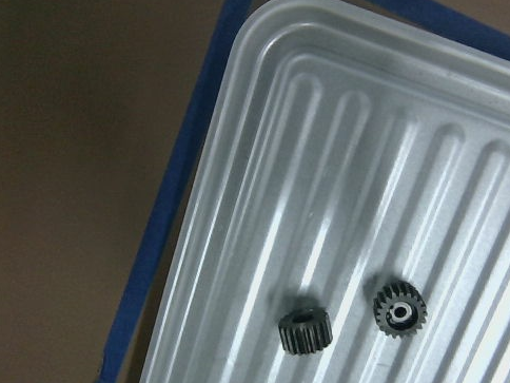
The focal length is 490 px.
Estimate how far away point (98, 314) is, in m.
0.22
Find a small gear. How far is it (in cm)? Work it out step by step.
Location: (399, 306)
Opposite edges: (393, 283), (406, 334)
Span in pixels = √((406 - 393)² + (334 - 283)²) = 53 px
True span ≈ 2.2 cm
Distance from the camera = focal length · true span / span in pixels = 490 · 2.2 / 53 = 20.3 cm
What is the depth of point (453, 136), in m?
0.20
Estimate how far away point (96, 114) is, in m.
0.20
